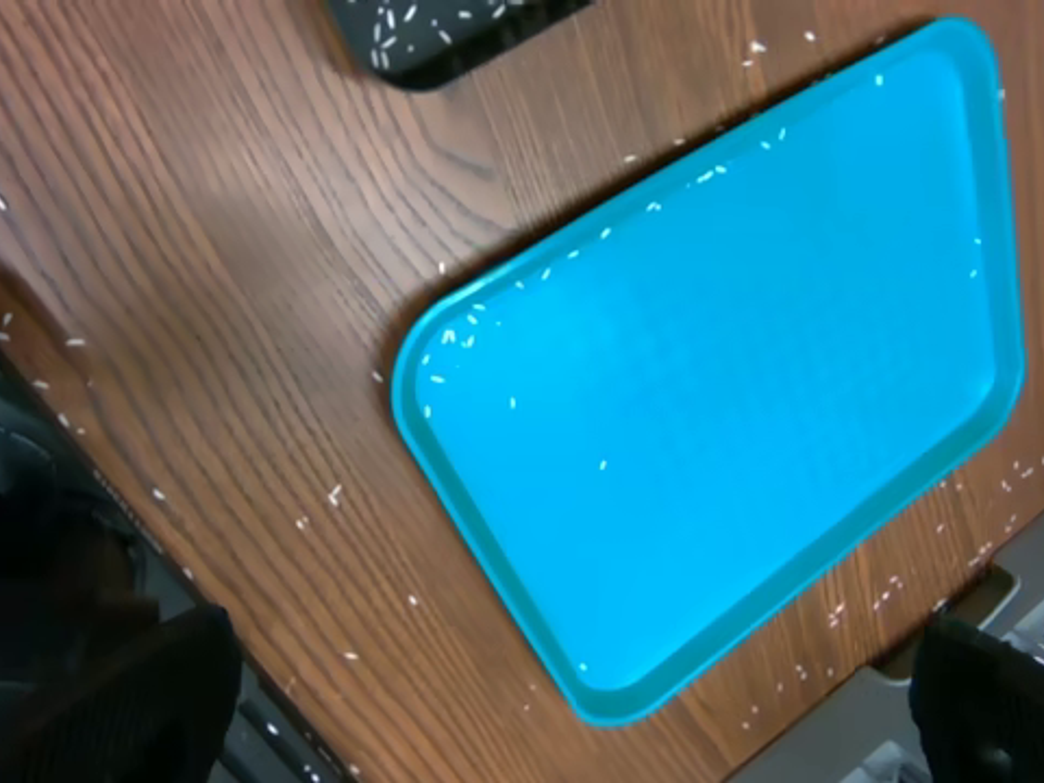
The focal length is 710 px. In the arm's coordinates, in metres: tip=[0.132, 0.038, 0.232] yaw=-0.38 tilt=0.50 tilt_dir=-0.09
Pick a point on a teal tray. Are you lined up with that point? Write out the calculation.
Teal tray: pixel (690, 394)
Where the gripper would land: (309, 308)
Error right in the picture ≈ 0.201 m
Error up in the picture ≈ -0.067 m
Picture right, in the arm's axes = (cos(yaw), sin(yaw)) = (cos(-0.38), sin(-0.38)) = (0.929, -0.371)
Picture up, in the arm's axes = (-sin(yaw), cos(yaw)) = (0.371, 0.929)
Move = error right * picture right + error up * picture up = 0.201 * (0.929, -0.371) + (-0.067) * (0.371, 0.929) = (0.162, -0.137) m
New position = tip + move = (0.132, 0.038) + (0.162, -0.137) = (0.294, -0.099) m
Length of the move = sqrt(0.162^2 + (-0.137)^2) = 0.212 m
Lined up (within 0.02 m)? 0.212 >= 0.02, so no
